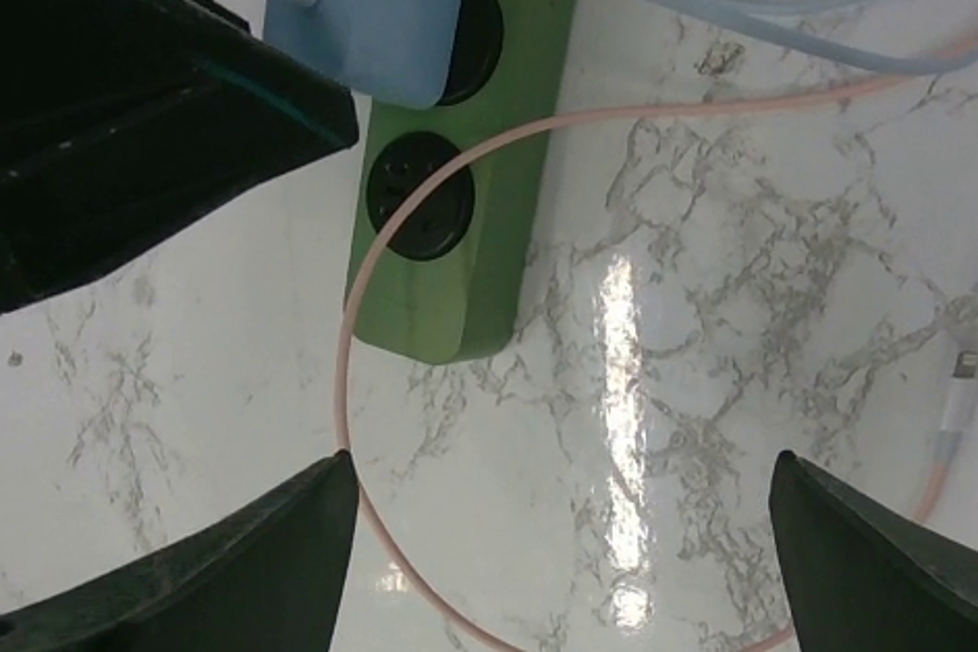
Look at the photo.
Prompt: If the gripper wants to line up with the strip near (462, 258), which way should it move laterally?
Response: left

Prompt: Name the horizontal side of the blue plug near (364, 9), as seen in the picture, where the gripper is.
Response: right

Prompt: Moving 20 cm along the pointing direction, do the gripper's fingertips undershoot the blue plug near (364, 9)? Answer yes or no.
Response: No.

